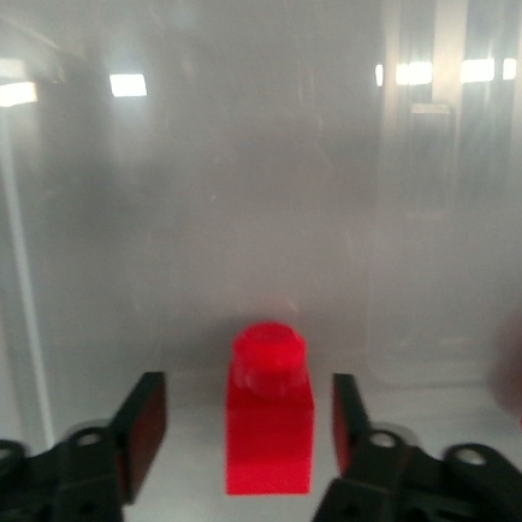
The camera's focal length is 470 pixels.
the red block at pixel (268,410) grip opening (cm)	2.9
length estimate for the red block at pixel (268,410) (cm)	6.0
